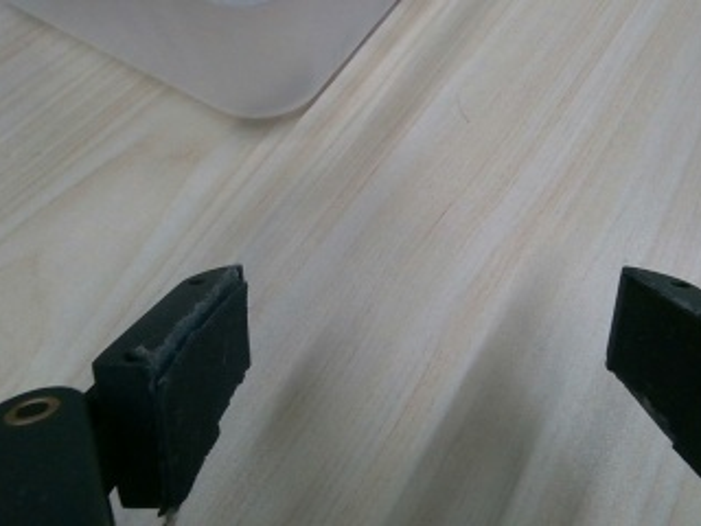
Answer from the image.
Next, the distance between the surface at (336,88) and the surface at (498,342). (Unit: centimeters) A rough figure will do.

about 10 cm

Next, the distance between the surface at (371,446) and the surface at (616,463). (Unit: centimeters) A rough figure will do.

about 6 cm

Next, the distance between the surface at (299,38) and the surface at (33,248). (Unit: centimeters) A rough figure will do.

about 10 cm

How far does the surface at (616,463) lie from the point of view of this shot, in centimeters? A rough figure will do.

about 11 cm

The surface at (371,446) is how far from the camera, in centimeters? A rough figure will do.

about 12 cm

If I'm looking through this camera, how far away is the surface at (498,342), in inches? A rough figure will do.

about 5 in

